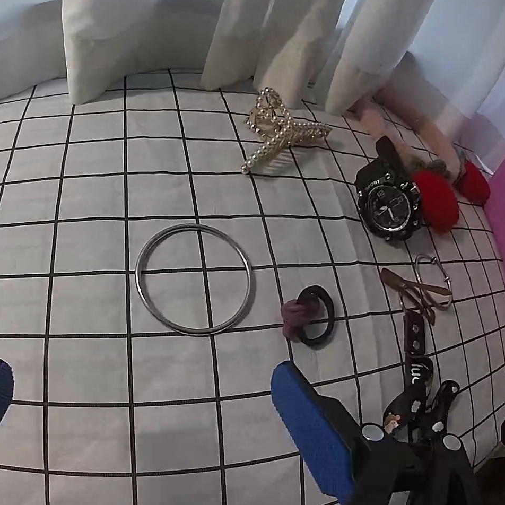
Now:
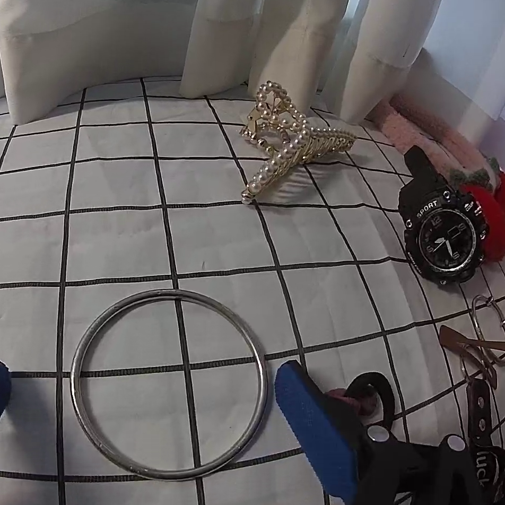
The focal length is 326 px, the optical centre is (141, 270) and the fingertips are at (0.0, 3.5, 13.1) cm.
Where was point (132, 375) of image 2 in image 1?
[172, 273]
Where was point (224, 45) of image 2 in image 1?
[236, 52]
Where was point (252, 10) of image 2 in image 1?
[260, 25]
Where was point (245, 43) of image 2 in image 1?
[253, 49]
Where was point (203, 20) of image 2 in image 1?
[221, 36]
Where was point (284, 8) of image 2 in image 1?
[284, 27]
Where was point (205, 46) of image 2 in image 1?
[222, 54]
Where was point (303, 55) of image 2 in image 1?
[296, 64]
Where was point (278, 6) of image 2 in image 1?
[280, 25]
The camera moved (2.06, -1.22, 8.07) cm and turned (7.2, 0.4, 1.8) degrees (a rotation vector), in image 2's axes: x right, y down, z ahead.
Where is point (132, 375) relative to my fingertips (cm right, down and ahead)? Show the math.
Same point in image 1: (172, 273)
Lens distortion: small
With the camera's turn undone = (172, 273) rotated by (-7.2, -0.4, -1.8) degrees = (171, 313)
Shift in y = 313 - 375 = -62 px
Pixels from centre = 313 - 270 = 43 px
Depth = (focal length * move down - pixels from centre * move ahead) / shift = (326 * (-1.22) - 43 * 8.07) / (-62) = (-397.72 - 347.01) / (-62) = -744.73 / (-62) = 12.0 cm
Right of the camera ~ -0.4 cm
Down from the camera ~ 4.0 cm
Offset = (right, down, depth) - fingertips = (-0.4, 4.0, 12.0) - (0.0, 3.5, 13.1) = (-0.4, 0.5, -1.1) cm
Between the fingers? yes
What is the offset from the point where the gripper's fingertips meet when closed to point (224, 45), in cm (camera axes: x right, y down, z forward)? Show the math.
Same point in image 1: (236, 52)
Lens distortion: too large to triangulate
Depth ~ 18.2 cm
Right of the camera ~ 5.7 cm
Down from the camera ~ -15.6 cm
Offset = (right, down, depth) - fingertips = (5.7, -15.6, 18.2) - (0.0, 3.5, 13.1) = (5.7, -19.1, 5.1) cm
Between the fingers? no
